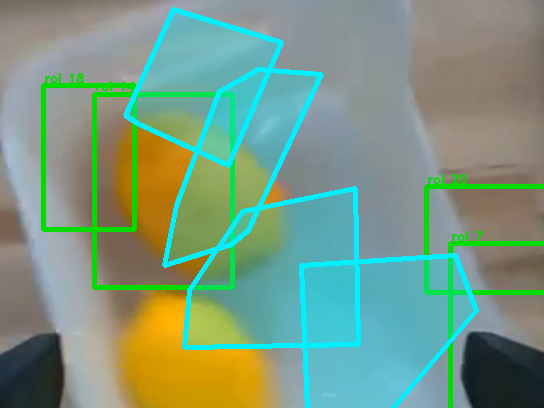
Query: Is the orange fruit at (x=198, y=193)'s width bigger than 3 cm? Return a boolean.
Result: true
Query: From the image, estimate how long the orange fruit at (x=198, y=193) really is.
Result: about 7.6 cm
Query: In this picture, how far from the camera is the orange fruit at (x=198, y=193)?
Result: about 20.7 cm
